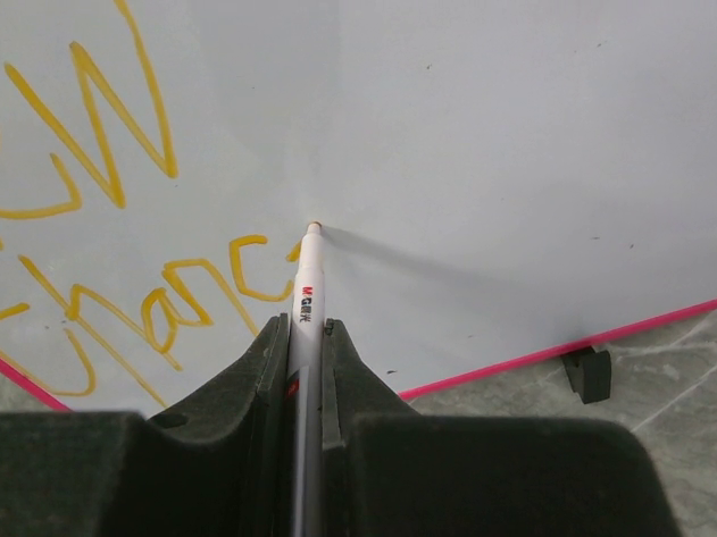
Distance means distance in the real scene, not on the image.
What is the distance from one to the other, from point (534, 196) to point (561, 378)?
4.98 inches

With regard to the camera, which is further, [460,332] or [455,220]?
[460,332]

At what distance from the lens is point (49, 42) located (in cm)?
13.1

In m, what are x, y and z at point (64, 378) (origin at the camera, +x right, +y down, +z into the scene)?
(-0.138, 0.052, 0.221)

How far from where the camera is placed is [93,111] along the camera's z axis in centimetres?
14.6

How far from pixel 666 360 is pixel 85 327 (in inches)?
11.14

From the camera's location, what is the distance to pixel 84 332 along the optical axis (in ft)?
0.671

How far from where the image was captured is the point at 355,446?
0.033 metres

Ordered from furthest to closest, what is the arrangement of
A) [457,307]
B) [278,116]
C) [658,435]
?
[658,435]
[457,307]
[278,116]

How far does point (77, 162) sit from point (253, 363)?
0.345 feet

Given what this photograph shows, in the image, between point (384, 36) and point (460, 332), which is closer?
point (384, 36)

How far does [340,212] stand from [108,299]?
10.1 centimetres

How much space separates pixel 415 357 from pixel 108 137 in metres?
0.162

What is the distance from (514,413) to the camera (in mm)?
274

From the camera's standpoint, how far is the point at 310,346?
0.112 meters

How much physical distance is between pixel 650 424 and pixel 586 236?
4.81 inches

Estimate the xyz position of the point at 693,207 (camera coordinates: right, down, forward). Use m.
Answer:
(0.134, -0.025, 0.205)

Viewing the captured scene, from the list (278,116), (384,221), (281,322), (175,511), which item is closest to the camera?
(175,511)

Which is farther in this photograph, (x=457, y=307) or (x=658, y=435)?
(x=658, y=435)

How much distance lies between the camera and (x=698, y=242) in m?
0.217

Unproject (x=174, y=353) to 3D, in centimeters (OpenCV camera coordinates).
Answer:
(-8.4, 3.9, 22.0)

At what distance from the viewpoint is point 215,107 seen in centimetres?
15.0

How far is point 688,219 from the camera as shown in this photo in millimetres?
209
